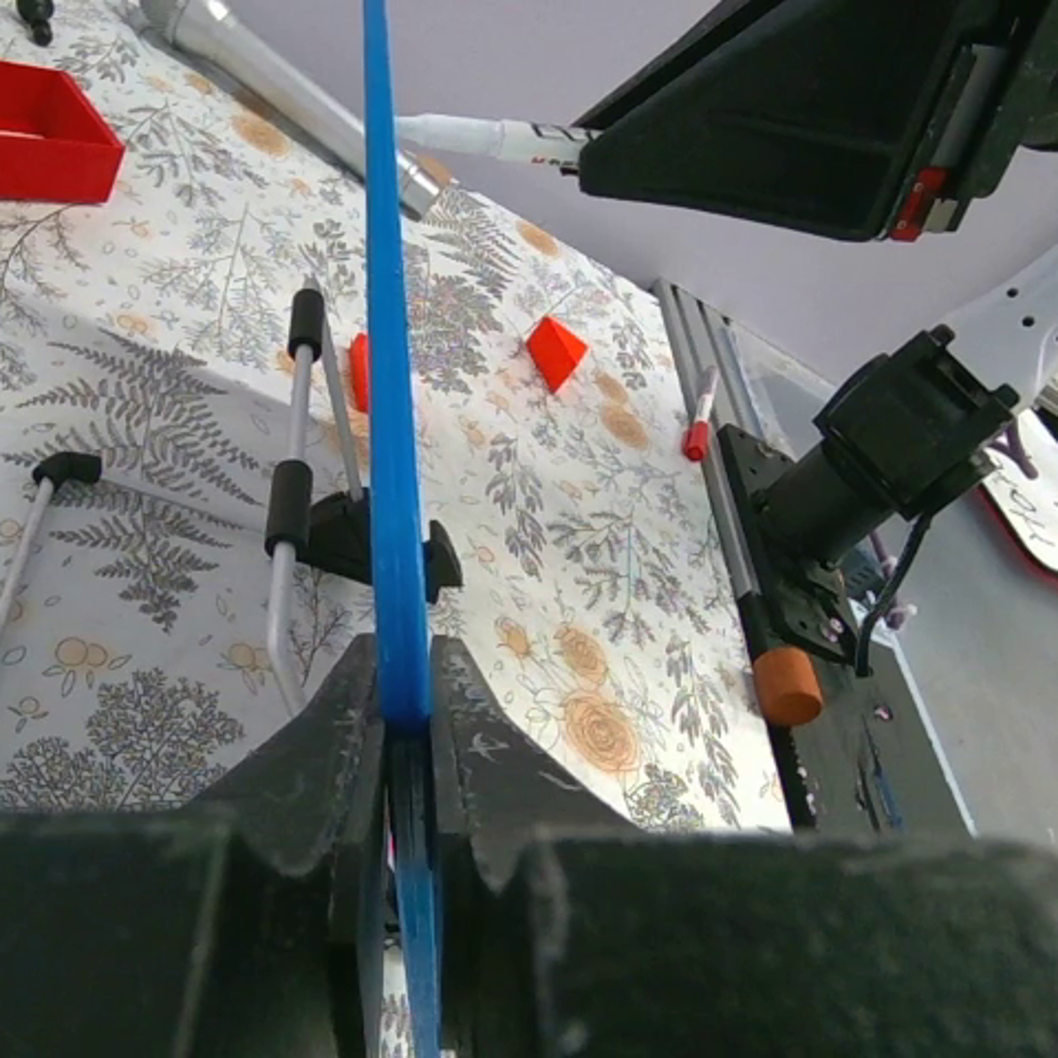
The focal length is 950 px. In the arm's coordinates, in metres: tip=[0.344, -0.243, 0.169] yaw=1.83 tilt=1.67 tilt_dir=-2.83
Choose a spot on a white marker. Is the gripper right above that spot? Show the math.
White marker: at (516, 142)
Going straight down, the gripper lands at: (126, 1003)
Error right in the picture ≈ 0.014 m
Error up in the picture ≈ 0.155 m
Picture right, in the arm's axes = (cos(yaw), sin(yaw)) = (cos(1.83), sin(1.83)) = (-0.256, 0.967)
Picture up, in the arm's axes = (-sin(yaw), cos(yaw)) = (-0.967, -0.256)
Move = error right × picture right + error up × picture up = 0.014 × (-0.256, 0.967) + 0.155 × (-0.967, -0.256) = (-0.153, -0.026) m
Target = tip + move = (0.344, -0.243) + (-0.153, -0.026) = (0.191, -0.269) m
Distance to move = √((-0.153)² + (-0.026)²) = 0.155 m
Lined up (within 0.02 m)? 0.155 ≥ 0.02, so no
